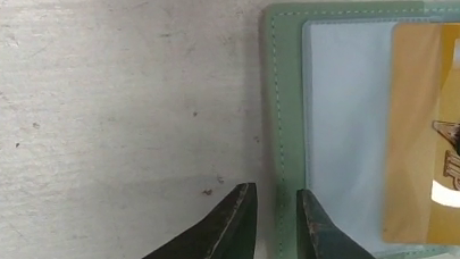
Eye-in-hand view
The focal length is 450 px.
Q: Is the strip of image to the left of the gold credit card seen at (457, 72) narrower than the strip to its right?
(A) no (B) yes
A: (A) no
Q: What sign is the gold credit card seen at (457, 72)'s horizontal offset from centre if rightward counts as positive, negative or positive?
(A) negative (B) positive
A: (B) positive
